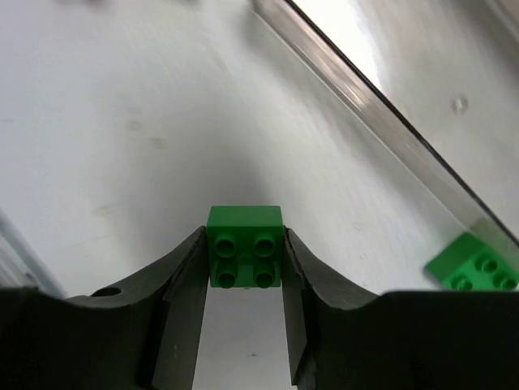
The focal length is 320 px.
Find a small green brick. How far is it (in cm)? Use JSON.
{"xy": [244, 233], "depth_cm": 13.3}
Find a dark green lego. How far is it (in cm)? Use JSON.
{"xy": [467, 266], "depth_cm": 16.9}
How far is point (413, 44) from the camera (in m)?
0.155
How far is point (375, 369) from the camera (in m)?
0.040
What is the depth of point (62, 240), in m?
0.191
